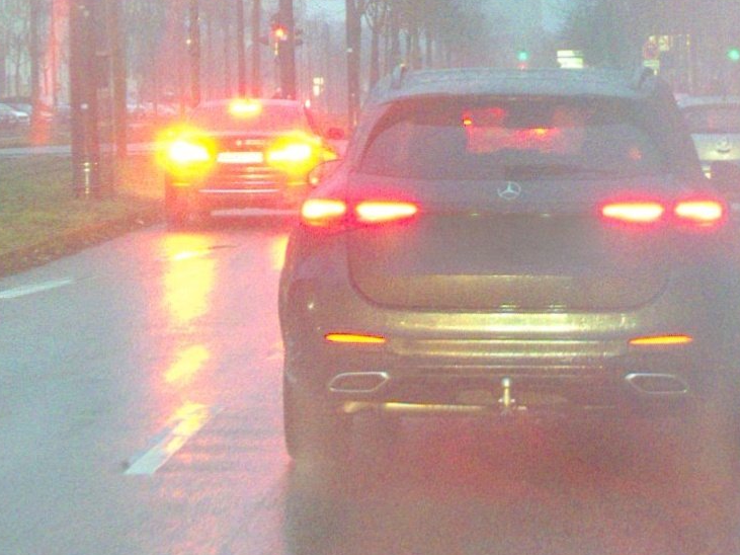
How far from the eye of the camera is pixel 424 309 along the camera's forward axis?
1295 centimetres

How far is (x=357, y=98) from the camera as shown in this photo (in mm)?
12941

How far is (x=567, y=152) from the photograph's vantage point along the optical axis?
12.9 m

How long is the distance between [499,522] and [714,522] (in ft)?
2.61

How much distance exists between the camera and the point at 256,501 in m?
13.0

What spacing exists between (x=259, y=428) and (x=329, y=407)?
10.7 inches

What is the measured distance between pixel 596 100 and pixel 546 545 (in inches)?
64.9

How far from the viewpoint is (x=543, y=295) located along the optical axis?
12906 millimetres

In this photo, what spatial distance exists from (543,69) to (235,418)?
1730 millimetres

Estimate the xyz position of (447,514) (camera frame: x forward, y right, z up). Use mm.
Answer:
(12889, 289, -874)

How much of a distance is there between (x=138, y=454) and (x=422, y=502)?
1063 millimetres

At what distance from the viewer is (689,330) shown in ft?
42.1

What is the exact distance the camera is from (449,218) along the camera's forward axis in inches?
512

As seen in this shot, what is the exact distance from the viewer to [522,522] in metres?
12.8

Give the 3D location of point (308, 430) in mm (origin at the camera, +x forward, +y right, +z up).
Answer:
(12981, -228, -568)

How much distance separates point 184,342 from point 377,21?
1.38m

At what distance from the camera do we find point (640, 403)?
12851mm

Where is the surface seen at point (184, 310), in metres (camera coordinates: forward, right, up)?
(12.93, -0.68, -0.12)
